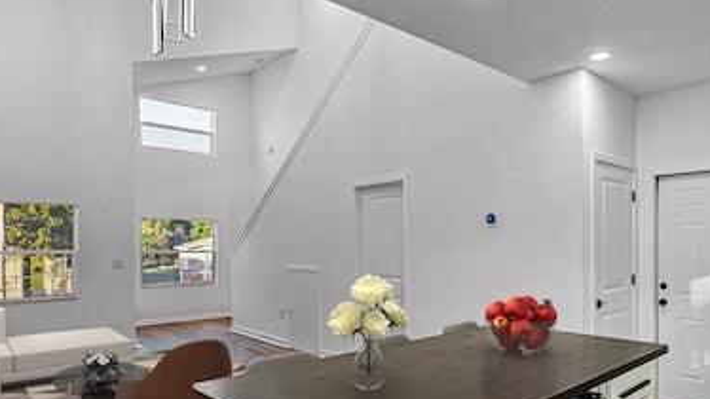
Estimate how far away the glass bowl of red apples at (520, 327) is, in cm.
232.6
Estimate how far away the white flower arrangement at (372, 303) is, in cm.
172.0
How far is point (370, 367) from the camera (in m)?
1.843
